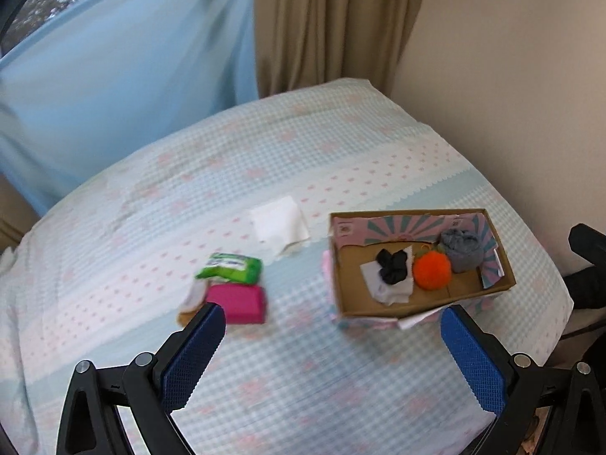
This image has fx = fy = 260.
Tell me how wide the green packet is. roughly 5.4 centimeters
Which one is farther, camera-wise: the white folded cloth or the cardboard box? The white folded cloth sits farther back.
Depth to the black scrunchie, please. The depth is 46.2 centimeters.
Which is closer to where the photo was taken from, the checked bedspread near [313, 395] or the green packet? The checked bedspread is in front.
